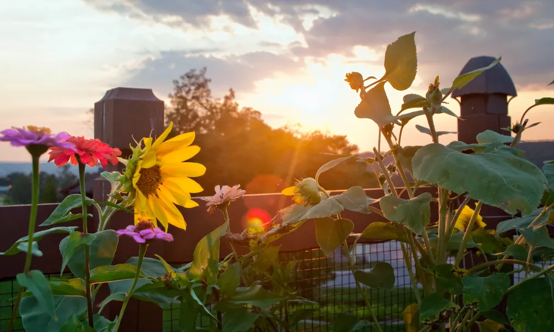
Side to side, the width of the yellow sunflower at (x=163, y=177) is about 11.6 centimetres.
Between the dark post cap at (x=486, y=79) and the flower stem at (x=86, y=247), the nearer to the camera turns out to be the flower stem.
